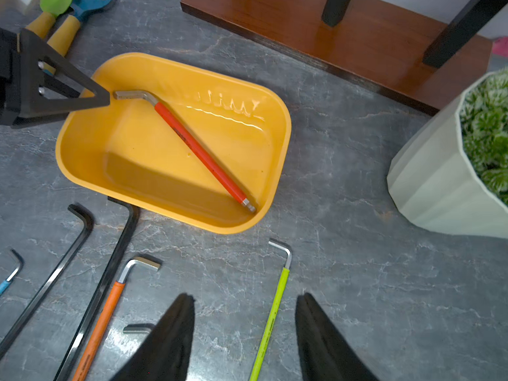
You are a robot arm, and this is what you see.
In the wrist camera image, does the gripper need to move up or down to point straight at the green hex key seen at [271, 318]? down
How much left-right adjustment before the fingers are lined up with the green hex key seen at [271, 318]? 1.3 inches right
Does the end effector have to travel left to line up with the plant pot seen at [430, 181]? no
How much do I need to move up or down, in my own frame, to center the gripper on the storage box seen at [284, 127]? 1.1 inches up
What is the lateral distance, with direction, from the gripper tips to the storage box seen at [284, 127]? 1.8 inches right
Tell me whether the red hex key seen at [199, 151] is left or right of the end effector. left
